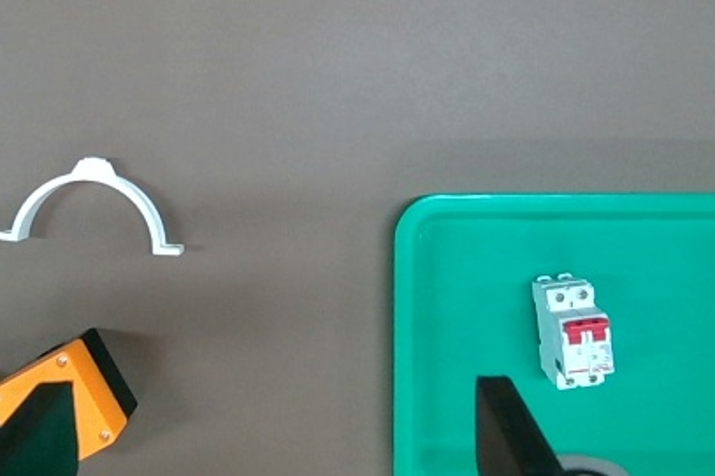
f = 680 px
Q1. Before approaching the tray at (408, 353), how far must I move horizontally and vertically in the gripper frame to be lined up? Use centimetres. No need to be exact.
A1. 8cm to the right, 14cm down

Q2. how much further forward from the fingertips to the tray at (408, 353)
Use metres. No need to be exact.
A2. 0.35m

